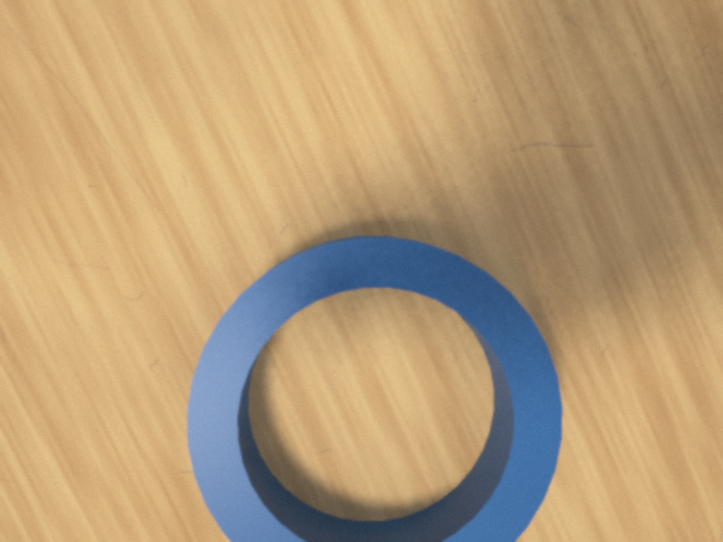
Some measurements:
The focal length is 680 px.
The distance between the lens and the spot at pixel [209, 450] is 185 mm.
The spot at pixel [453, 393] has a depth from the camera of 211 mm.
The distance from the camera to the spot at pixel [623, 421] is 214 mm.
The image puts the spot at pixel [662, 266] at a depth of 211 mm.
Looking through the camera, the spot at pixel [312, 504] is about 212 mm away.
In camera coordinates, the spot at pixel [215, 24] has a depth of 200 mm.
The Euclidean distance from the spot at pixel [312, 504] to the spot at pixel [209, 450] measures 44 mm.
